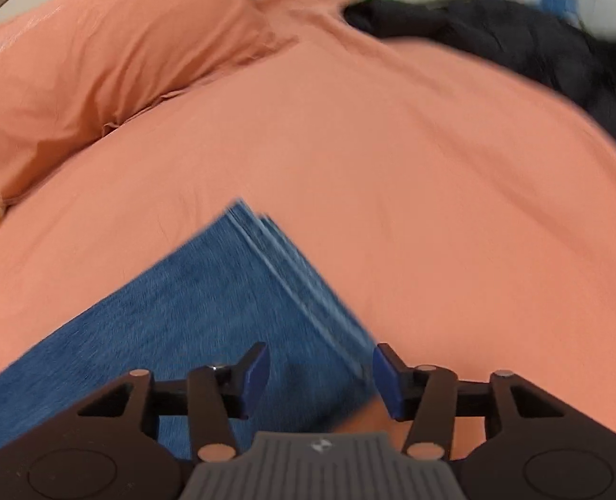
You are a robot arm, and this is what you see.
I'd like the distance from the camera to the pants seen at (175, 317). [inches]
9.4
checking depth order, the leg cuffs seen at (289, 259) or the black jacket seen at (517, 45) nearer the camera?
leg cuffs
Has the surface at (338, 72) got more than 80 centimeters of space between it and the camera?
no
